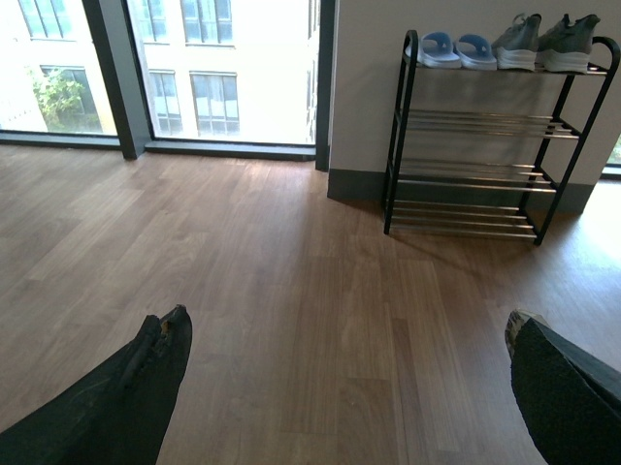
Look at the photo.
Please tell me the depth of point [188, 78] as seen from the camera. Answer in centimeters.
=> roughly 159.6 cm
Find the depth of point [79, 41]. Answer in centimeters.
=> roughly 156.3 cm
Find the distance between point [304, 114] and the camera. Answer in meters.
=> roughly 1.619 m
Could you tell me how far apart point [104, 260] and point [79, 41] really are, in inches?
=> roughly 42.8 in
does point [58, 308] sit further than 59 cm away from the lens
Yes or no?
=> yes
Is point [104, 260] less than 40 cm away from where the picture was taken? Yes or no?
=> no
